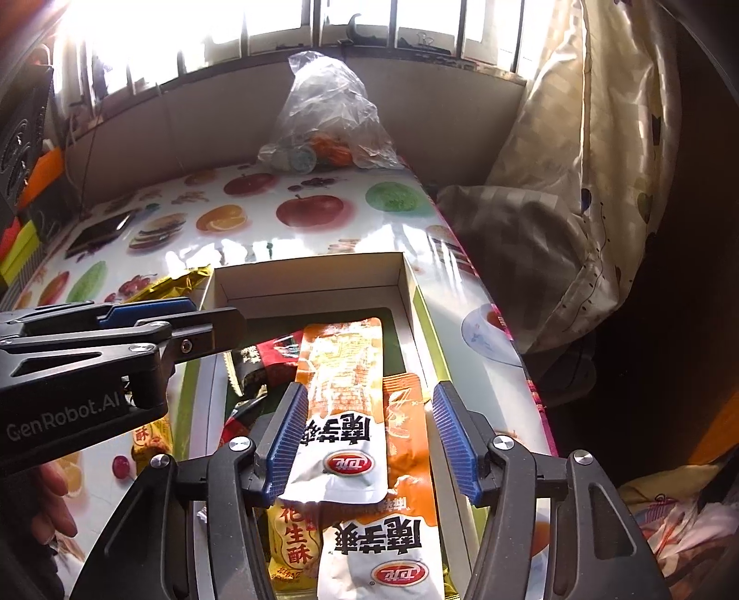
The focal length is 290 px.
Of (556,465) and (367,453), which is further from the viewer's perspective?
(367,453)

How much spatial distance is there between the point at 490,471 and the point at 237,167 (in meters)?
0.569

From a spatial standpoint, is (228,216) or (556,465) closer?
(556,465)

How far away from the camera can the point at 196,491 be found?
60 millimetres

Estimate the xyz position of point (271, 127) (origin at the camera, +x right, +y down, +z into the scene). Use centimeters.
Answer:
(-18.8, -36.6, 44.6)

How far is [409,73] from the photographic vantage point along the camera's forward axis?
15.61 inches

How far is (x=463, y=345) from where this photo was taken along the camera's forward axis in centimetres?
19.8

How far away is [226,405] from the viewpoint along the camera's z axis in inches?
6.34

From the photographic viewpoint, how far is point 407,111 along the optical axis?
0.457 meters

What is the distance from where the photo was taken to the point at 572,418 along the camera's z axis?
1.858 feet

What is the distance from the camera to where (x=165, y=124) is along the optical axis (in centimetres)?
37.7

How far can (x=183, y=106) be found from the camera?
14.34 inches

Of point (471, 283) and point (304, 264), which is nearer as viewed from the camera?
point (304, 264)

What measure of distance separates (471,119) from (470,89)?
0.235ft

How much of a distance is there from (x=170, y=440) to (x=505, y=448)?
0.181 metres

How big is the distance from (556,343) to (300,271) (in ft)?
1.464

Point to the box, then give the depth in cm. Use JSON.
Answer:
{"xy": [314, 270], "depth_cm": 21.1}

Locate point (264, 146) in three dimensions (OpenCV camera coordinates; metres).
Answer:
(-0.174, -0.282, 0.395)
